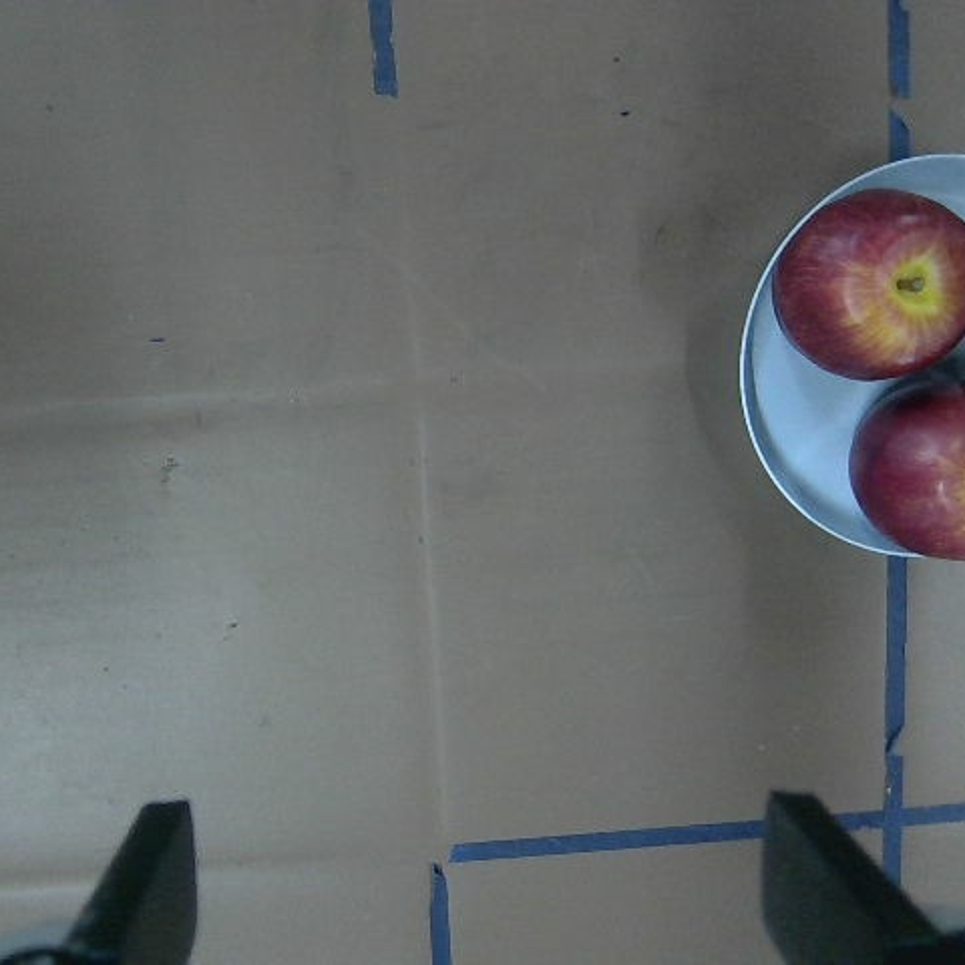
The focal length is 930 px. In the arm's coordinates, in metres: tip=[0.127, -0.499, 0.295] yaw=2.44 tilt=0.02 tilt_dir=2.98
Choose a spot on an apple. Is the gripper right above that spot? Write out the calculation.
Apple: at (879, 276)
Spot straight below the gripper: (423, 551)
Offset right in the image ≈ 0.182 m
Offset up in the image ≈ 0.120 m
Image right, in the arm's axes = (cos(yaw), sin(yaw)) = (cos(2.44), sin(2.44)) = (-0.764, 0.645)
Image up, in the arm's axes = (-sin(yaw), cos(yaw)) = (-0.645, -0.764)
Move = offset right * image right + offset up * image up = 0.182 * (-0.764, 0.645) + 0.120 * (-0.645, -0.764) = (-0.216, 0.026) m
Goal = tip + move = (0.127, -0.499) + (-0.216, 0.026) = (-0.089, -0.473) m
Distance to move = sqrt((-0.216)^2 + 0.026^2) = 0.218 m
Lined up (within 0.02 m)? 0.218 >= 0.02, so no
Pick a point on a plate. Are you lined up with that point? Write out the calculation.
Plate: at (805, 411)
Spot straight below the gripper: (423, 551)
Offset right in the image ≈ 0.182 m
Offset up in the image ≈ 0.065 m
Image right, in the arm's axes = (cos(yaw), sin(yaw)) = (cos(2.44), sin(2.44)) = (-0.764, 0.645)
Image up, in the arm's axes = (-sin(yaw), cos(yaw)) = (-0.645, -0.764)
Move = offset right * image right + offset up * image up = 0.182 * (-0.764, 0.645) + 0.065 * (-0.645, -0.764) = (-0.181, 0.068) m
Goal = tip + move = (0.127, -0.499) + (-0.181, 0.068) = (-0.054, -0.431) m
Distance to move = sqrt((-0.181)^2 + 0.068^2) = 0.193 m
Lined up (within 0.02 m)? 0.193 >= 0.02, so no
